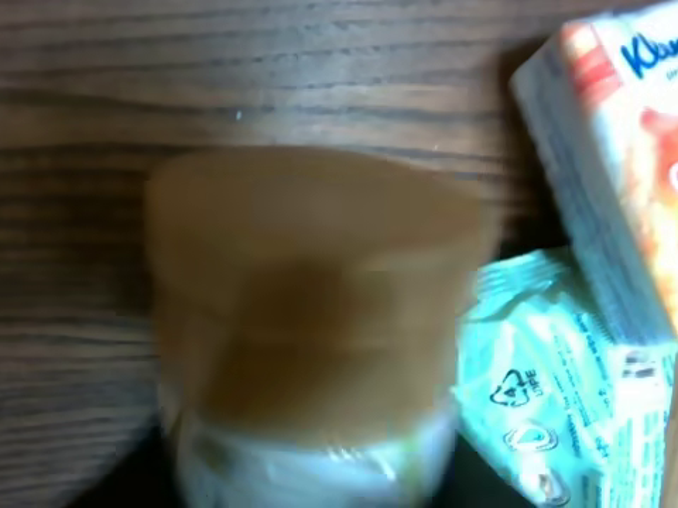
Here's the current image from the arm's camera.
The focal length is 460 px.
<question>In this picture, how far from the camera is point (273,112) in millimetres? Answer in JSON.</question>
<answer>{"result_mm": 111}</answer>
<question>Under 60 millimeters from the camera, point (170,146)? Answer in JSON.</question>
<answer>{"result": false}</answer>
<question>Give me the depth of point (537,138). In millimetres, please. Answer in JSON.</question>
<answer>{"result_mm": 117}</answer>
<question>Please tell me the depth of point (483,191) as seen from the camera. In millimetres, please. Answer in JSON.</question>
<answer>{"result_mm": 130}</answer>
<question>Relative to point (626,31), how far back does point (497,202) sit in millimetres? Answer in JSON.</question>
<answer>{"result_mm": 30}</answer>
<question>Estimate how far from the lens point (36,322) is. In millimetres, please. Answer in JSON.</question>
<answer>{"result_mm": 107}</answer>
